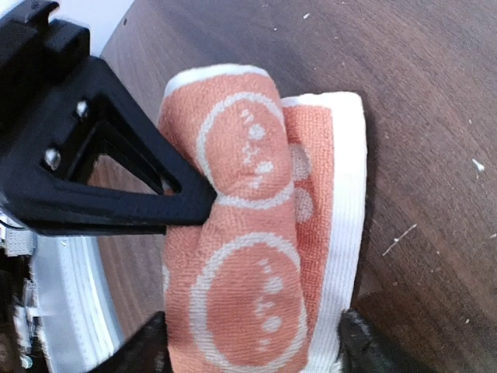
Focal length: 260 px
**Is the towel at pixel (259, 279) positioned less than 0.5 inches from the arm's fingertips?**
no

